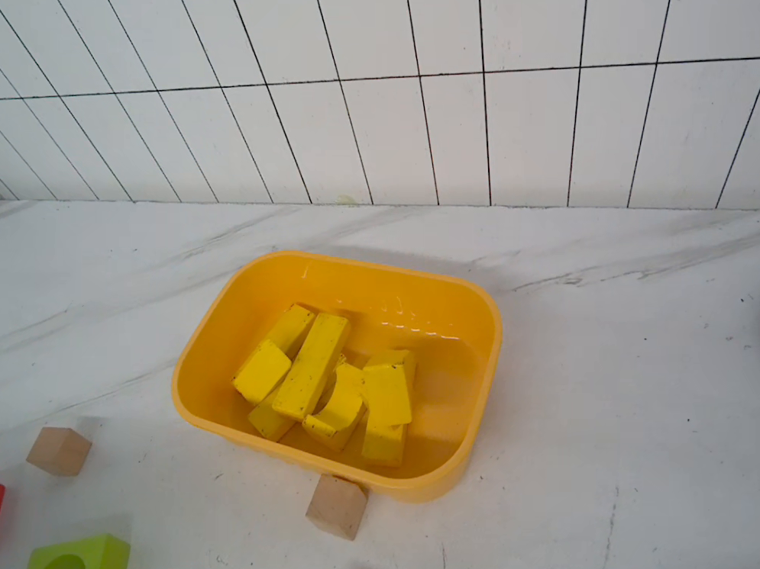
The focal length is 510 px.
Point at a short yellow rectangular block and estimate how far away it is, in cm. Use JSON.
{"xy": [299, 393], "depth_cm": 41.1}
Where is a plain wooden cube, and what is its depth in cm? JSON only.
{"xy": [335, 510], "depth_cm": 35.6}
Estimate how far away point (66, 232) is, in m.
0.656
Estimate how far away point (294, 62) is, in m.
0.484
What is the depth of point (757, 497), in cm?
33.9
